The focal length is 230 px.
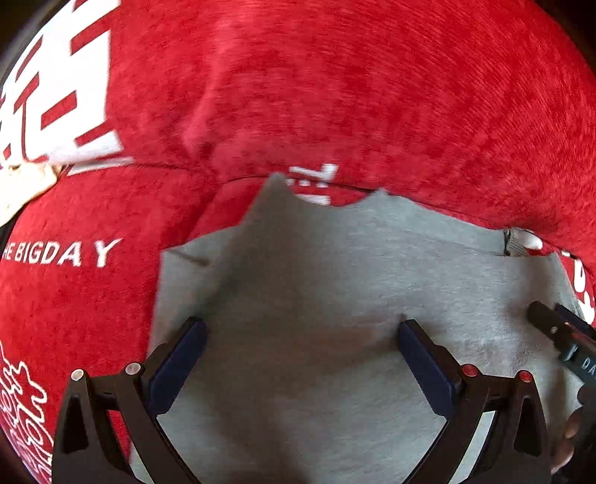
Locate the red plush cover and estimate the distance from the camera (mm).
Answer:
[335,92], 86 mm

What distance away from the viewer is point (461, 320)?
0.114 m

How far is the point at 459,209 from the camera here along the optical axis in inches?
5.18

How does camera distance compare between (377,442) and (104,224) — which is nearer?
(377,442)

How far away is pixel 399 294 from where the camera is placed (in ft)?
0.395

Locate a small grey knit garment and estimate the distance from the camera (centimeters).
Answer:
[335, 283], 12.1 centimeters

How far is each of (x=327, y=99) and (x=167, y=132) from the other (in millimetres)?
108

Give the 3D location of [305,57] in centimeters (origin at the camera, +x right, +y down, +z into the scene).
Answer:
(0.2, -8.5, 7.3)

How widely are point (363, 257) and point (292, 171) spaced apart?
2.76 inches

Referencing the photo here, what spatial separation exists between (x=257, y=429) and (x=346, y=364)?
6.0cm

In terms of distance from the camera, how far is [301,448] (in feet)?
0.291

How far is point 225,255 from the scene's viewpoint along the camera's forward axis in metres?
0.120

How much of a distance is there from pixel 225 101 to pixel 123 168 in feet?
0.539

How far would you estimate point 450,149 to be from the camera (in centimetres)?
9.4

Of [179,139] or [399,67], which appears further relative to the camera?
[179,139]

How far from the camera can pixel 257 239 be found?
0.125 metres

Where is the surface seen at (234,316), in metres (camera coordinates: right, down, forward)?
(-0.035, 0.033, 0.114)

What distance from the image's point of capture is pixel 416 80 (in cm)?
6.9

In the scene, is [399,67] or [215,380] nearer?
[399,67]
